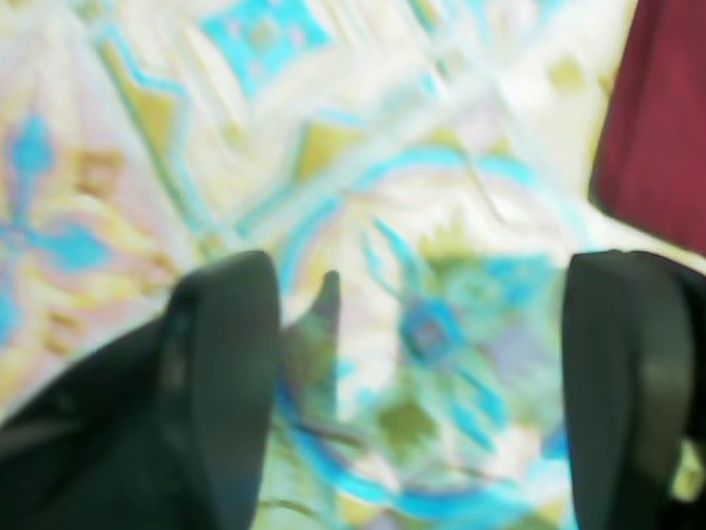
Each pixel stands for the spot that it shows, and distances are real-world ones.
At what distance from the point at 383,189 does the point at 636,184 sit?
2.41 inches

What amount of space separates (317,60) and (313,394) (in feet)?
0.28

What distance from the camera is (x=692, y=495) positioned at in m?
0.08

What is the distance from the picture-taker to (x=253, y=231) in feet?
0.63

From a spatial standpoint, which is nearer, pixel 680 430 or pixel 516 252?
pixel 680 430

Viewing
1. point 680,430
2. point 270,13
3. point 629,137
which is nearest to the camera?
point 680,430

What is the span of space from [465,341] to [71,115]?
13.0 centimetres

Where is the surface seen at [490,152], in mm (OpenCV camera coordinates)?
(34, -27, 172)

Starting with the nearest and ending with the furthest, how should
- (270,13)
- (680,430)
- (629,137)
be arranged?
(680,430)
(629,137)
(270,13)

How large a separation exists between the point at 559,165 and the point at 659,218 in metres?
0.03

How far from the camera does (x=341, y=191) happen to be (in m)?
0.18

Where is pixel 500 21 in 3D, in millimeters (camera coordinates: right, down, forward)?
(36, -58, 173)

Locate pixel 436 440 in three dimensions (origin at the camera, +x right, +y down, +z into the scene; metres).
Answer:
(0.021, 0.043, 0.171)

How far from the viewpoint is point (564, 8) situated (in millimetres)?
168

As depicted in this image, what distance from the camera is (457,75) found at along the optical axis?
0.578ft

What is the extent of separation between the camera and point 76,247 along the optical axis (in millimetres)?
213

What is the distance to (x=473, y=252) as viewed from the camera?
0.561 feet

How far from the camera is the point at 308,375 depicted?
0.18 meters

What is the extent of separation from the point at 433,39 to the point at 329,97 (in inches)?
1.18

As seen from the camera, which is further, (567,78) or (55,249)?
(55,249)

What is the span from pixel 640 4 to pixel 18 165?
0.17 meters

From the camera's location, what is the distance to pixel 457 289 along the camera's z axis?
0.17m
